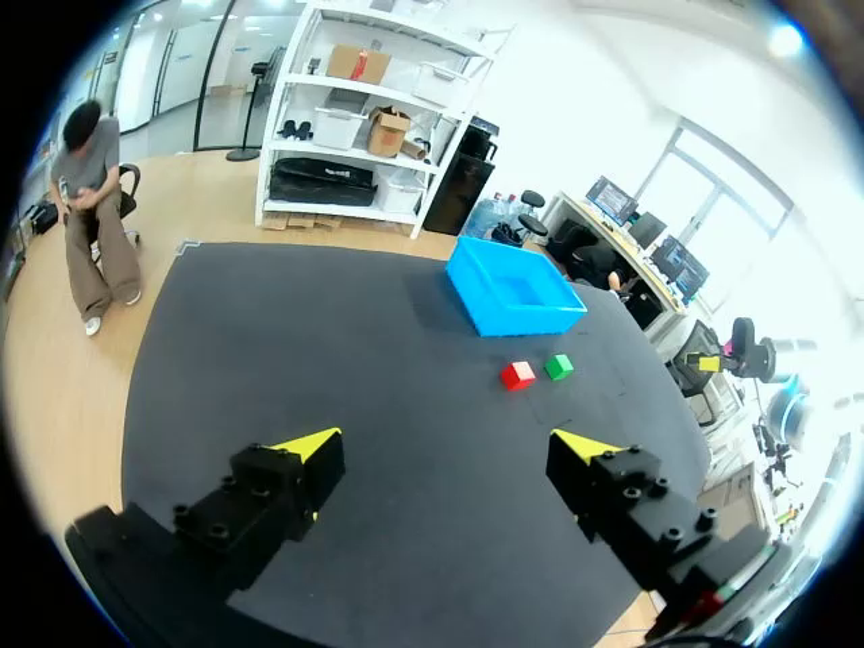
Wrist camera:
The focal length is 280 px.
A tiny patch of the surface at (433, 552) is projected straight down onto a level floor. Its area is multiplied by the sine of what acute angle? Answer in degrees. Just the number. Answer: 90
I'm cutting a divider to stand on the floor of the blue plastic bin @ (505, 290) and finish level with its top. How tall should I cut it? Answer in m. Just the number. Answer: 0.066
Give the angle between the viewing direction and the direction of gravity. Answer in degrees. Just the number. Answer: 49
